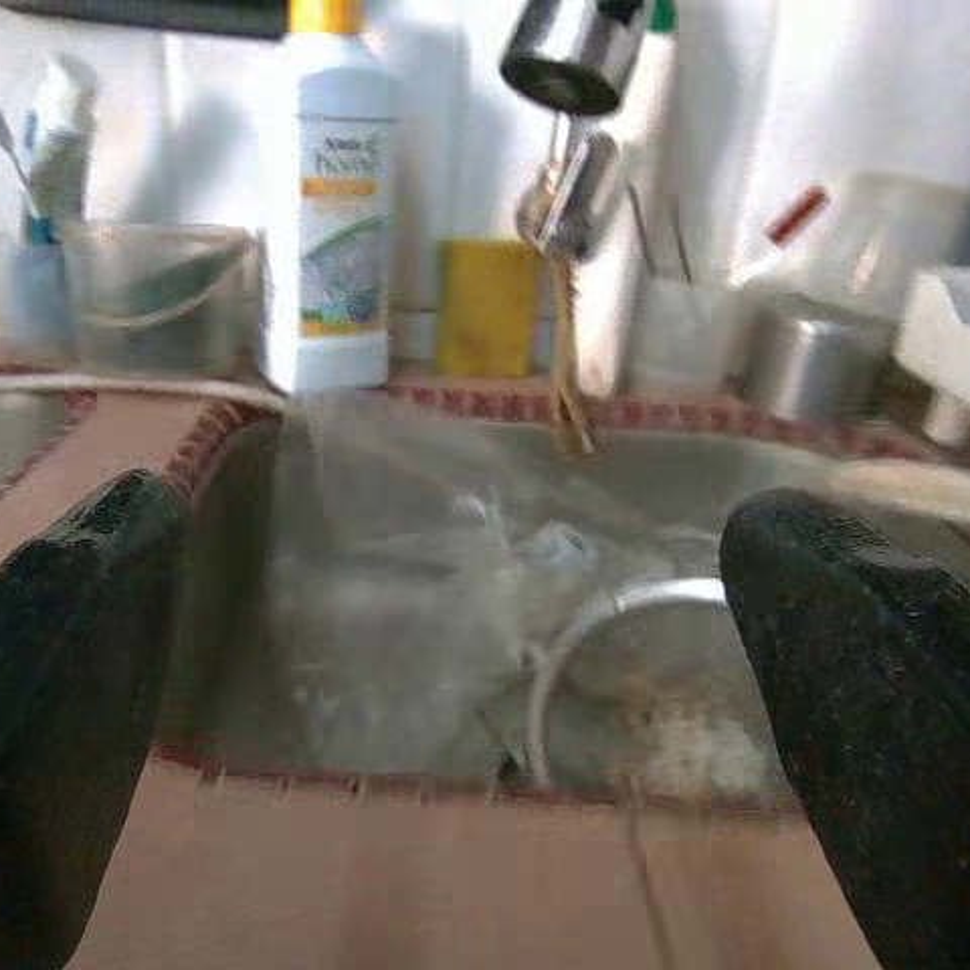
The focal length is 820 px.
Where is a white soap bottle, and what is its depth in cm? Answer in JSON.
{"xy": [328, 140], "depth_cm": 44.9}
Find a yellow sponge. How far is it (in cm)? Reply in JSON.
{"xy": [490, 273], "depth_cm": 53.9}
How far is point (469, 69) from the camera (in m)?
0.514
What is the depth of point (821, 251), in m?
0.506
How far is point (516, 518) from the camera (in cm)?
50.5
